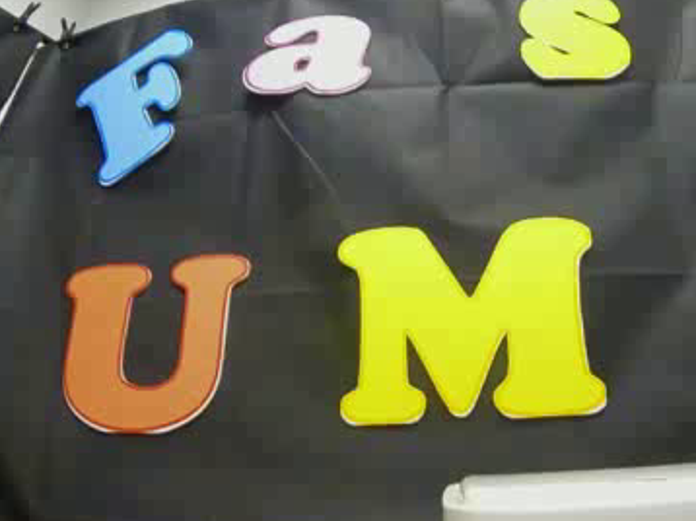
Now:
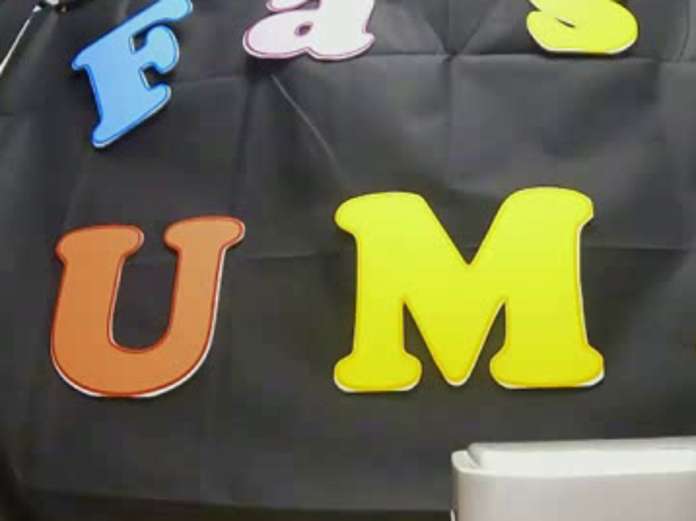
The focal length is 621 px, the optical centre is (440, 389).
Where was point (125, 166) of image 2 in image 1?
[131, 204]
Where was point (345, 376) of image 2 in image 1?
[350, 409]
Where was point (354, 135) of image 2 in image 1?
[354, 169]
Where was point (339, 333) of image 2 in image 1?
[344, 367]
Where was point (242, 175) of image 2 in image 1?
[245, 212]
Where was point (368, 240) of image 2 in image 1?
[370, 274]
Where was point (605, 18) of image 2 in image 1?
[598, 43]
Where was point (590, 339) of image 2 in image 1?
[592, 367]
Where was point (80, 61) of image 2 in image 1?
[84, 98]
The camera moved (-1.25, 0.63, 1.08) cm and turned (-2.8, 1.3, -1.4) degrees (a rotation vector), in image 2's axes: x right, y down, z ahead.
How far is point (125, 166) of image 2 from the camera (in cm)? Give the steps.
Match in image 1: (131, 204)
Lens distortion: too large to triangulate
Estimated depth ≈ 87.7 cm
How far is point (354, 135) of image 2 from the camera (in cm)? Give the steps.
Match in image 1: (354, 169)
Lens distortion: too large to triangulate
Estimated depth ≈ 88.5 cm
